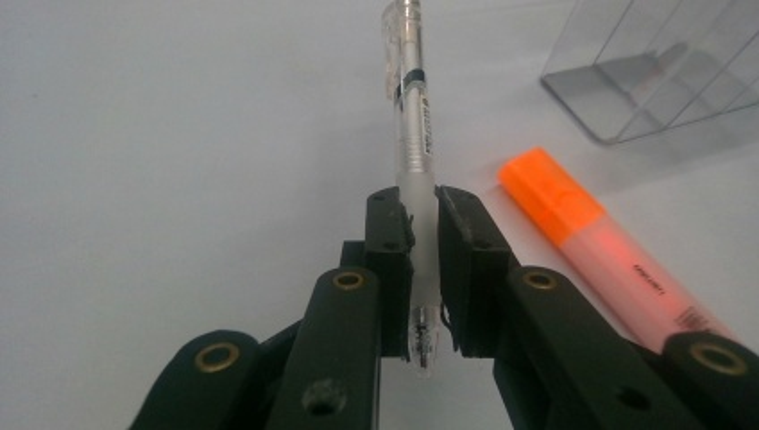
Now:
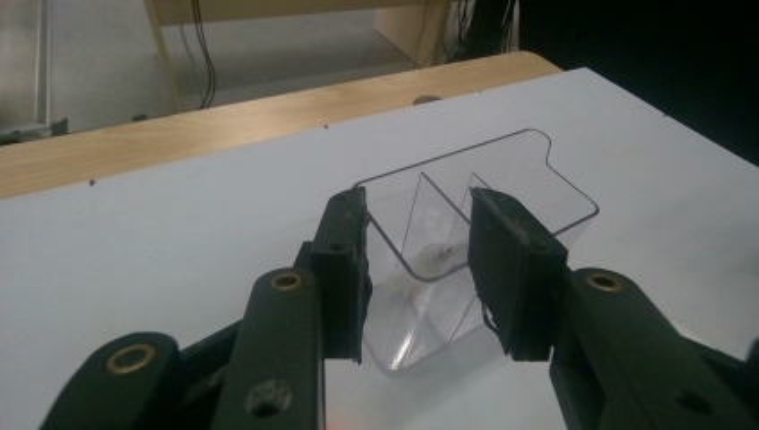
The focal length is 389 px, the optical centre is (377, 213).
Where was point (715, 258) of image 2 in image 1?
out of view
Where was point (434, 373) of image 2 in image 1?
[651, 152]
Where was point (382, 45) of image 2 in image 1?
out of view
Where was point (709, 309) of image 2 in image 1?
out of view
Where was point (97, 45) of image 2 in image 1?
out of view
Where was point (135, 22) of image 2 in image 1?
out of view
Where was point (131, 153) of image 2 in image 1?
out of view
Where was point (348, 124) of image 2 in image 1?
out of view
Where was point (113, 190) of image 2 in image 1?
out of view
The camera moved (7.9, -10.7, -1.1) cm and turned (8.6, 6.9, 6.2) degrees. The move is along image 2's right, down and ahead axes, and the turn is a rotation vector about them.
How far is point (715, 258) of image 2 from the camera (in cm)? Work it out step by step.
In image 1: out of view, so can't triangulate
Depth by eye ≈ 31.5 cm
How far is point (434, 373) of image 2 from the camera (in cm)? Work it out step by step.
In image 1: (651, 152)
Lens distortion: small
With the camera's turn undone = (651, 152) rotated by (-8.6, -6.9, -6.2) degrees = (578, 189)
Disparity in y = 189 − 373 = -184 px
Pixels from centre = 189 − 213 = -24 px
Depth = (focal length × move down − pixels from centre × move ahead) / disparity = (389 × (-10.7) − (-24) × (-1.1)) / (-184) = (-4162.3 − 26.4) / (-184) = -4188.7 / (-184) = 22.8 cm
